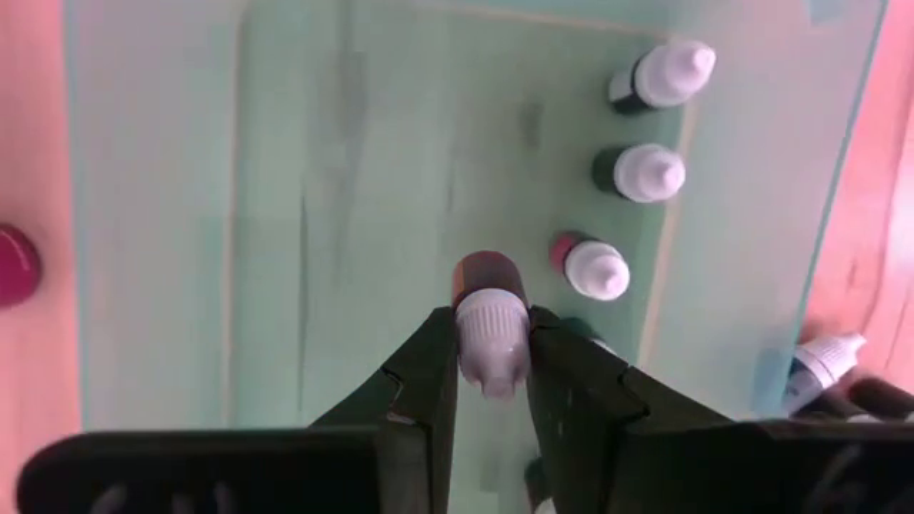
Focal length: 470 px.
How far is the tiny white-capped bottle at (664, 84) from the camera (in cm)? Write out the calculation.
Actual span ≈ 1.8 cm
Edge pixels: (652, 48), (672, 106)
Span in the image = √((672 − 652)² + (106 − 48)²) = 61 px
Depth = focal length × actual span / span in the image = 470 × 1.8 / 61 = 13.9 cm
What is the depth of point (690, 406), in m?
0.06
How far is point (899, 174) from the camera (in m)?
0.18
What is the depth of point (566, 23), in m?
0.17
